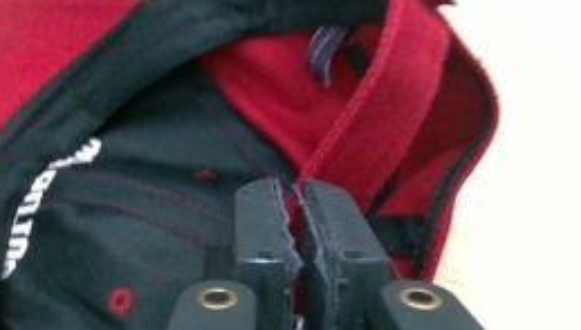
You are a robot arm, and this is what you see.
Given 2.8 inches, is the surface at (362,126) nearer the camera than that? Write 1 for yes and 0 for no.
0
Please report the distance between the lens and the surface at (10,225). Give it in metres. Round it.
0.17 metres.
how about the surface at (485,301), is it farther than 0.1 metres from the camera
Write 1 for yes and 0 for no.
1
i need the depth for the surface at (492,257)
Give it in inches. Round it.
7 inches.
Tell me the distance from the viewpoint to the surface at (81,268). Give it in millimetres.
154 millimetres.
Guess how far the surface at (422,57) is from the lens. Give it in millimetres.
136 millimetres.
